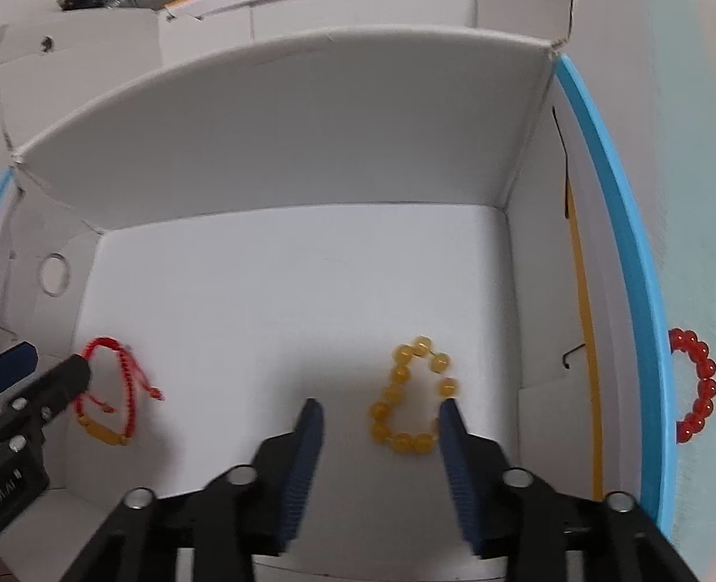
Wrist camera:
Of pixel (338, 271) and pixel (276, 29), which has the smaller depth?
=> pixel (338, 271)
Nearer to camera: pixel (432, 446), or pixel (398, 335)?
=> pixel (432, 446)
In this image, which is closer: pixel (294, 185) or pixel (180, 120)?
=> pixel (180, 120)
